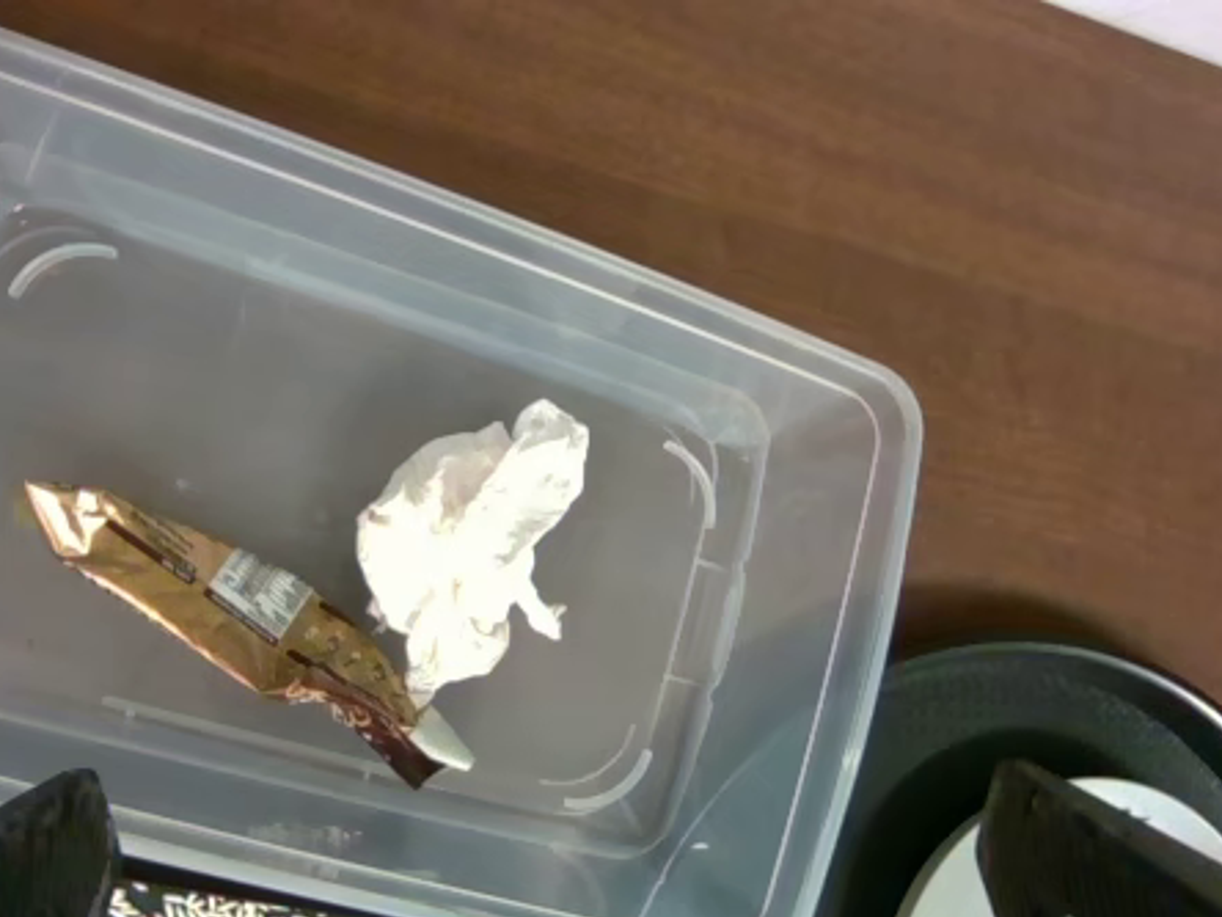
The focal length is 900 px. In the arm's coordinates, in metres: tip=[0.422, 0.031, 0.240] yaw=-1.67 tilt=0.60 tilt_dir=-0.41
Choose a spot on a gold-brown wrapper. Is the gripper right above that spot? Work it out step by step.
Gold-brown wrapper: pixel (232, 604)
Where the gripper would land: (423, 663)
Offset right in the image ≈ -0.064 m
Offset up in the image ≈ 0.020 m
Image right, in the arm's axes = (cos(yaw), sin(yaw)) = (cos(-1.67), sin(-1.67)) = (-0.099, -0.995)
Image up, in the arm's axes = (-sin(yaw), cos(yaw)) = (0.995, -0.099)
Move = offset right · image right + offset up · image up = -0.064 · (-0.099, -0.995) + 0.020 · (0.995, -0.099) = (0.026, 0.062) m
Target = tip + move = (0.422, 0.031) + (0.026, 0.062) = (0.448, 0.093) m
Length of the move = √(0.026² + 0.062²) = 0.067 m
Lined up (within 0.02 m)? 0.067 ≥ 0.02, so no
